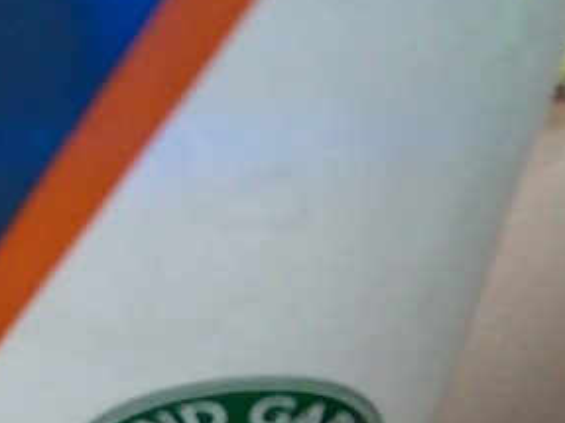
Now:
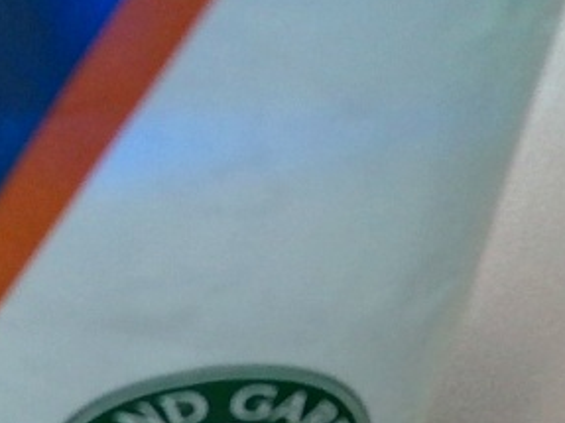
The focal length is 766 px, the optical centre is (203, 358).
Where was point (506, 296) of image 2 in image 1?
out of view
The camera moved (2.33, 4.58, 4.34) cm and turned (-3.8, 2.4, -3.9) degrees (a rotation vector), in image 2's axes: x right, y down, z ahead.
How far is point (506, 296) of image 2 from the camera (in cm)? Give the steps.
In image 1: out of view, so can't triangulate
Estimated depth ≈ 27.9 cm
